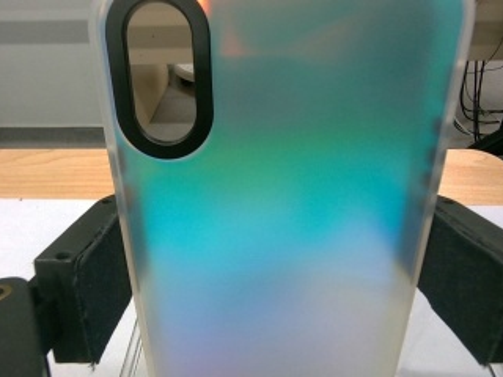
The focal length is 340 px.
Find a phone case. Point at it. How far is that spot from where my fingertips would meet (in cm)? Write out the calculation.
Where the fingertips would meet: at (269, 208), depth ≈ 11.2 cm
Phone case: at (277, 208), depth ≈ 6.9 cm
Ahead = object depth - fingertip depth = 6.9 - 11.2 = -4.3 cm
Right of the fingertips ≈ -0.2 cm
Down from the fingertips ≈ -0.2 cm
Straight-line distance = √(ahead² + right² + down²) = √((-4.3)² + (-0.2)² + (-0.2)²) = 4.3 cm
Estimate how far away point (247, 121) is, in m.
0.060
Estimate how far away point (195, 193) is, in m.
0.067
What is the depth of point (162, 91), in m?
1.804
